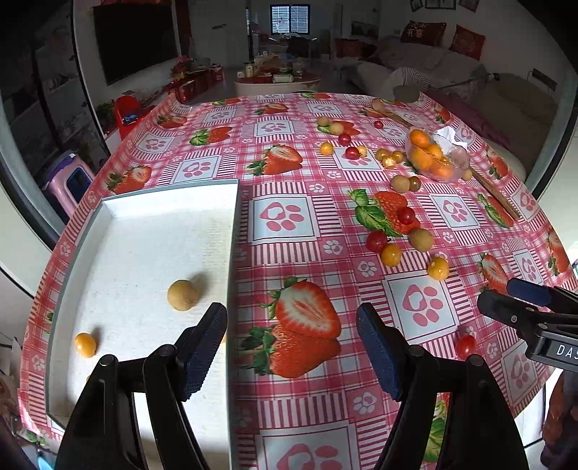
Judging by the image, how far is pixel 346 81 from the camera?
2606mm

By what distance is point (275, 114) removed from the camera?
432 mm

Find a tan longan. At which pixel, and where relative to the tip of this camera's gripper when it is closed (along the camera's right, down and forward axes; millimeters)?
[182,294], offset (-91, 5, 37)

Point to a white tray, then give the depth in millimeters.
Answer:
[144, 235], 227 millimeters

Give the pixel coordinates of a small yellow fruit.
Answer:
(86,344)

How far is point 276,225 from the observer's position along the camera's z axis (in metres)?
0.237

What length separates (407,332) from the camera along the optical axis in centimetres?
16.8

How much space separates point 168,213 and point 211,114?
0.361 m

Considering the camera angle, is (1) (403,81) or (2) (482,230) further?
(1) (403,81)

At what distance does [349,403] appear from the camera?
0.447ft

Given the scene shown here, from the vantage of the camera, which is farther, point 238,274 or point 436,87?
point 436,87

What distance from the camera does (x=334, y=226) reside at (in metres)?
0.239

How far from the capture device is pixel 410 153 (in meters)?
0.297

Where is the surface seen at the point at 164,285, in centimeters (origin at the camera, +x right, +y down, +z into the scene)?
(-12.3, 3.7, 19.0)

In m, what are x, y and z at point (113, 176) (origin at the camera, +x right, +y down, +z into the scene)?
(-0.297, -0.118, 0.272)

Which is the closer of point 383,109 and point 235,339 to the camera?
point 235,339

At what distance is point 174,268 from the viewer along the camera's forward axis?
201mm

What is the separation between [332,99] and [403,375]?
647mm

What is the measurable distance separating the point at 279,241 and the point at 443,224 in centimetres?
21.5

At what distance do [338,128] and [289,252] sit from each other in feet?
0.886
